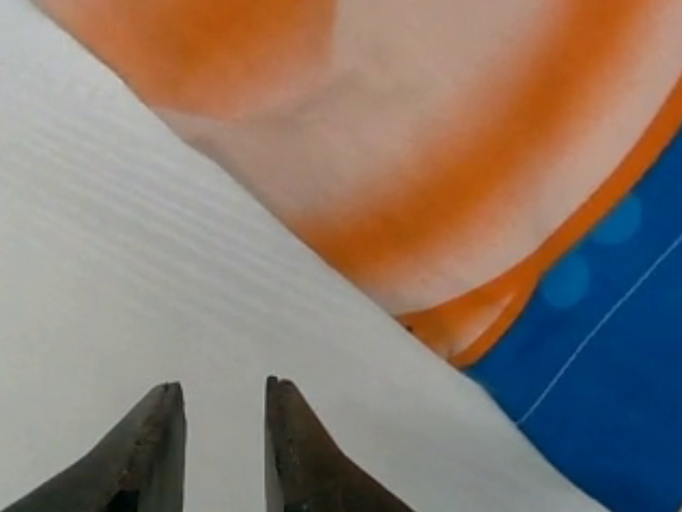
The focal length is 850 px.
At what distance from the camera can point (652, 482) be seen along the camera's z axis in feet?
0.763

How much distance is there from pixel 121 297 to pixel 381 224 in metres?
0.082

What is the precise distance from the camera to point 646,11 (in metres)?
0.229

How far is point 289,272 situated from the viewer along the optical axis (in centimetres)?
24.7

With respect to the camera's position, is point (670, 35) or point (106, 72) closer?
point (670, 35)

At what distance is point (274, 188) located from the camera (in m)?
0.246

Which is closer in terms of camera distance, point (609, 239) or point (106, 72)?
point (609, 239)

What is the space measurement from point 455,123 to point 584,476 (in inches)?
4.01

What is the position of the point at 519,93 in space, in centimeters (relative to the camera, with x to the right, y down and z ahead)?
(4.7, -4.3, 23.4)

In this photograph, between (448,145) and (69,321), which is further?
(69,321)

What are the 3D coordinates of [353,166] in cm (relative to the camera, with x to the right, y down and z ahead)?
(0.3, -2.5, 24.2)

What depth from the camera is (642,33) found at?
0.754 feet

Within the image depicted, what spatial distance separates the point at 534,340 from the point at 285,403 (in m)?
0.120

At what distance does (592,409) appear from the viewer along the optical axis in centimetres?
23.4

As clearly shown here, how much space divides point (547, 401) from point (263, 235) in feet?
0.300

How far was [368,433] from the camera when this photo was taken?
24.4 cm

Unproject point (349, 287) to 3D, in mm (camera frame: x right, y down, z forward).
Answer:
(2, 9, 244)

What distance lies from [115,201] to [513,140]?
0.384 ft

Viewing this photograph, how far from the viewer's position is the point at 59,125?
0.257 meters

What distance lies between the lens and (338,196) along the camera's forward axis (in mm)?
243

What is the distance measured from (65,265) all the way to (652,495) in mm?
181
